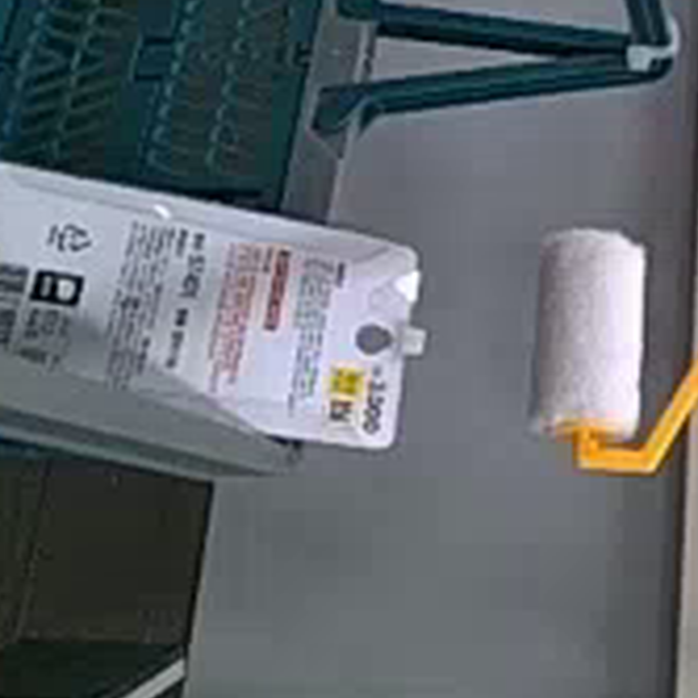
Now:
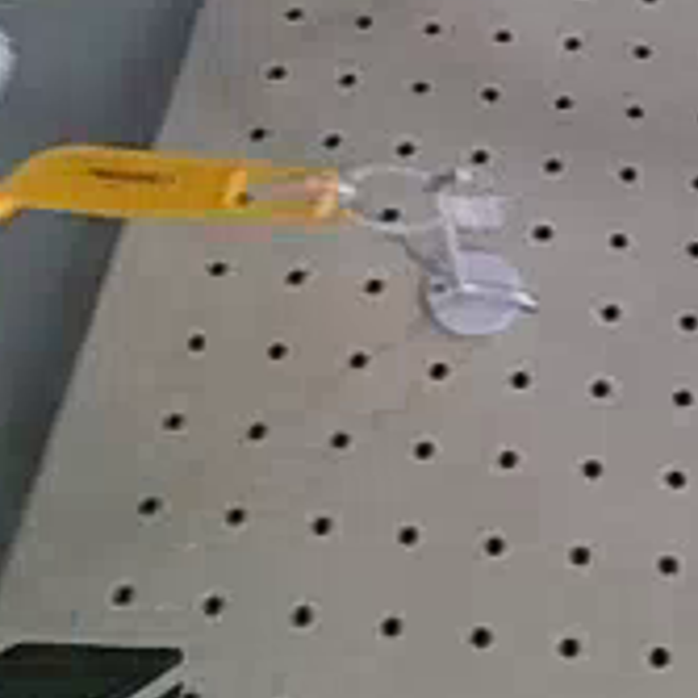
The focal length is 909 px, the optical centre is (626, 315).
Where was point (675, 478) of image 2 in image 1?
out of view
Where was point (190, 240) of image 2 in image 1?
out of view
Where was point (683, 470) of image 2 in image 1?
out of view
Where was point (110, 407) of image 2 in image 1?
out of view
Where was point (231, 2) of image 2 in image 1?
out of view
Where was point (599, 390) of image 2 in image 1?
out of view
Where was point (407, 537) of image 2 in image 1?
out of view
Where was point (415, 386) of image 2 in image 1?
out of view
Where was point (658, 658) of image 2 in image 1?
out of view
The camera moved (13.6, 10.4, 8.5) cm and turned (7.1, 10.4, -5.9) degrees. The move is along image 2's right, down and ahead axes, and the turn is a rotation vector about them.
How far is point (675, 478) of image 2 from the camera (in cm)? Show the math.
In image 1: out of view, so can't triangulate
Depth ≈ 31.3 cm
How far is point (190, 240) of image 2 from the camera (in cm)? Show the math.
In image 1: out of view, so can't triangulate
Depth ≈ 33.4 cm
